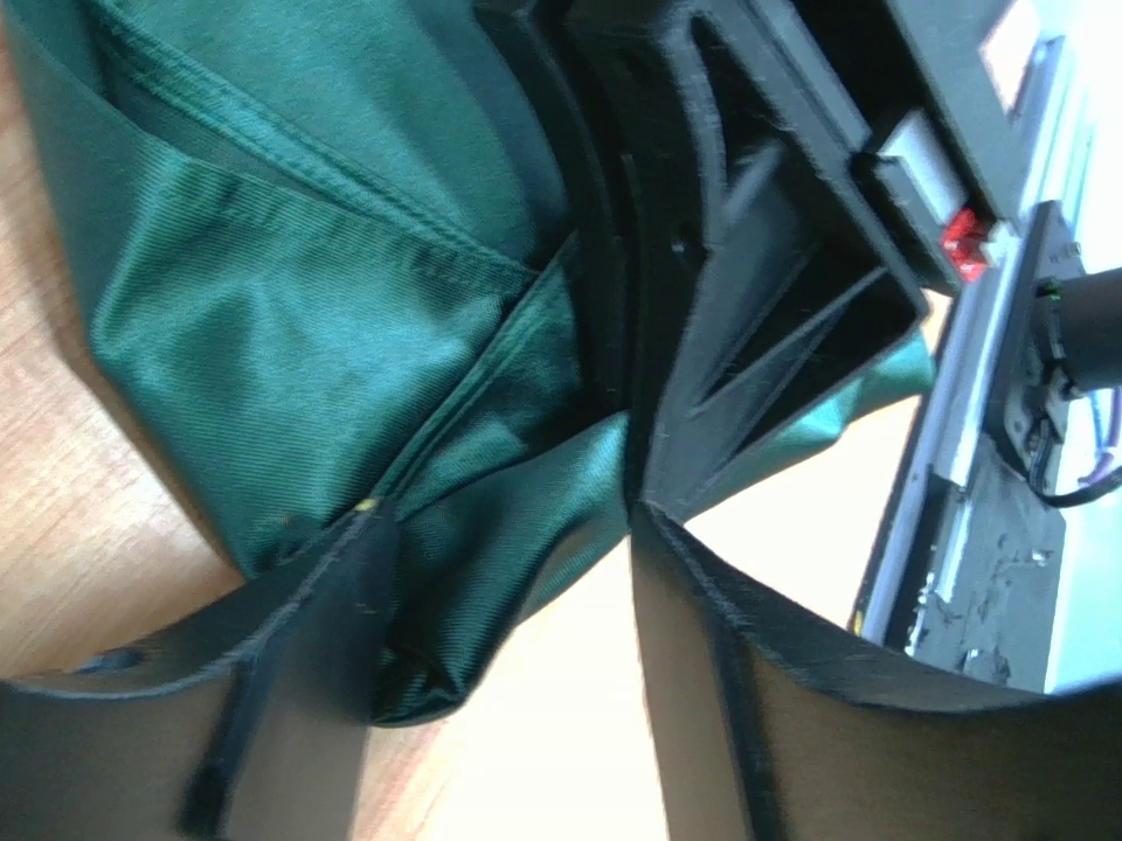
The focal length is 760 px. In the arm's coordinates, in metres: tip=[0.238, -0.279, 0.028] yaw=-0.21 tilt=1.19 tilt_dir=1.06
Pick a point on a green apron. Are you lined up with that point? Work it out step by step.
Green apron: at (303, 179)
Where the gripper would land, going straight down: (485, 526)
Error right in the picture ≈ -0.042 m
Error up in the picture ≈ 0.066 m
Picture right, in the arm's axes = (cos(yaw), sin(yaw)) = (cos(-0.21), sin(-0.21)) = (0.978, -0.208)
Picture up, in the arm's axes = (-sin(yaw), cos(yaw)) = (0.208, 0.978)
Move = error right * picture right + error up * picture up = -0.042 * (0.978, -0.208) + 0.066 * (0.208, 0.978) = (-0.027, 0.073) m
New position = tip + move = (0.238, -0.279) + (-0.027, 0.073) = (0.211, -0.206) m
Distance to move = sqrt((-0.027)^2 + 0.073^2) = 0.078 m
Lined up (within 0.02 m)? 0.078 >= 0.02, so no
